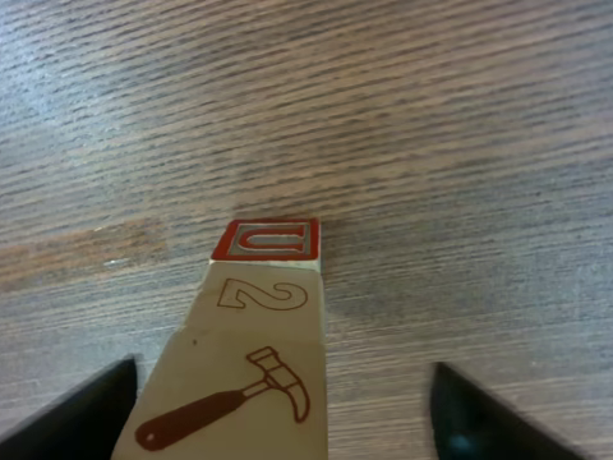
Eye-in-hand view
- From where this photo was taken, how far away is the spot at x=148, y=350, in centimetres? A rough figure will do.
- 16 centimetres.
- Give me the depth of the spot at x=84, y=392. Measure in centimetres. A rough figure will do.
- 7 centimetres.
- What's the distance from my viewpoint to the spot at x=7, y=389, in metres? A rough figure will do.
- 0.17 metres.
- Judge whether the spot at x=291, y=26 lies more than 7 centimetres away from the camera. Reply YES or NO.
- YES.
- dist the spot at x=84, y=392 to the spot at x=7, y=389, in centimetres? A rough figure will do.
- 14 centimetres.
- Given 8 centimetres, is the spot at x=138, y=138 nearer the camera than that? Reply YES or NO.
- NO.
